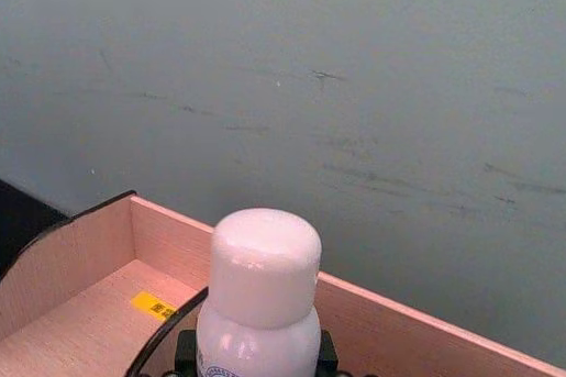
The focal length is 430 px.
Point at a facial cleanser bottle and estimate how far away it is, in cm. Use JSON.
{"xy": [259, 321], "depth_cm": 12.3}
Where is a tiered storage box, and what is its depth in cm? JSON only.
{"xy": [26, 281], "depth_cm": 26.1}
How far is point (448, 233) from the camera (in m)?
0.266
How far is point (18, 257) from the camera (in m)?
0.253
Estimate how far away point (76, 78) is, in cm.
44.1
